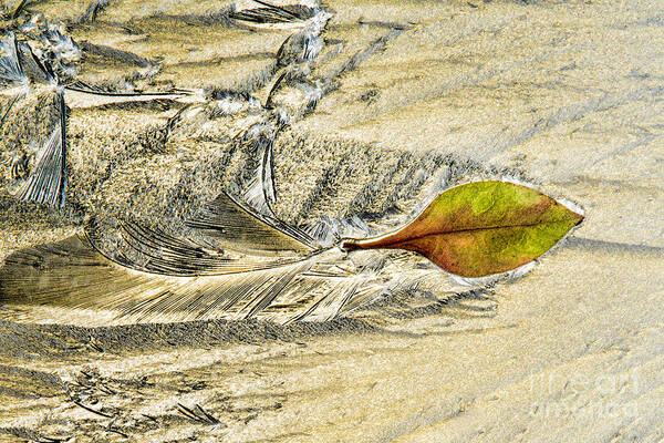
Say whether pixel 393,327 is located less than 53 cm from the camera that shot this.
[1] Yes [2] No
Answer: 1
Estimate how far from the lens pixel 103,74 is.
[1] 19.2 cm [2] 10.6 cm
Answer: 1
Tell me the distance between the green part of leaf seen at 480,228 and pixel 393,327.
[1] 6.6 cm [2] 4.1 cm [3] 10.7 cm
Answer: 2
Please report the distance between the lens and the green part of leaf.
[1] 4.6 cm [2] 22.0 cm [3] 10.0 cm [4] 2.1 cm
Answer: 2
I want to know how far pixel 268,52 is from the camera.
[1] 34.2 cm [2] 19.9 cm [3] 11.6 cm
Answer: 2
